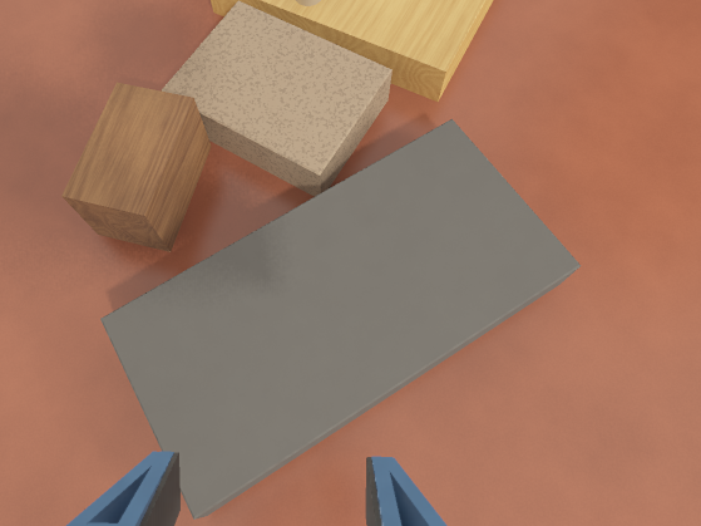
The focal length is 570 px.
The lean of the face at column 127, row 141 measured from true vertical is 90°.
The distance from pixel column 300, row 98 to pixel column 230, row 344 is 12.8cm.
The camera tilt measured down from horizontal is 70°.
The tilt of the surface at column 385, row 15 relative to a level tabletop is 0°.
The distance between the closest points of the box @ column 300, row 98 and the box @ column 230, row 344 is 0.8cm.
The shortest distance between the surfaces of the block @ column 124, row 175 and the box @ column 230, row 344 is 2.5cm.
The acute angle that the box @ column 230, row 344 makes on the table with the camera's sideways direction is 33°.
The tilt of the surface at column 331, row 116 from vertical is 90°.
